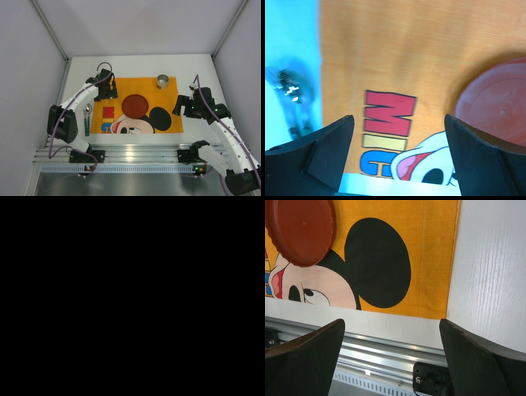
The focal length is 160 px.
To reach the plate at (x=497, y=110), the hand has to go right.
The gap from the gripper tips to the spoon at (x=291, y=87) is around 152 millimetres.
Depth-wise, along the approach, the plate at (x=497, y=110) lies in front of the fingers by 60 millimetres.
